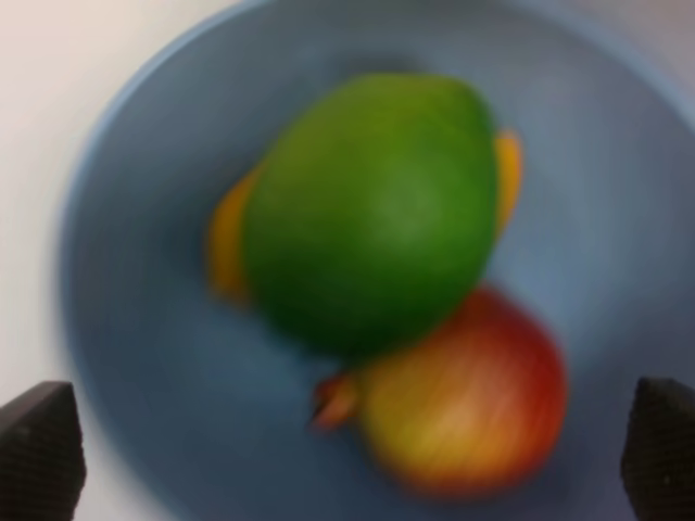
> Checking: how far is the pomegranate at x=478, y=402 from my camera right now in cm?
20.5
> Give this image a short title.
Colourful fruit in a bowl
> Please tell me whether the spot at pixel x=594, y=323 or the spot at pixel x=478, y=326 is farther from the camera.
spot at pixel x=594, y=323
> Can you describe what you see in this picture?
A blurry view from above shows a grey-blue bowl on a pale surface, holding a large green fruit, a red and yellow fruit that looks like a pomegranate, and something orange partly hidden under the green one, with dark gripper tips at the lower corners.
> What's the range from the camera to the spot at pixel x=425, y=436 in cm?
20.6
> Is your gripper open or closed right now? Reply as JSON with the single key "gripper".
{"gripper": "open"}
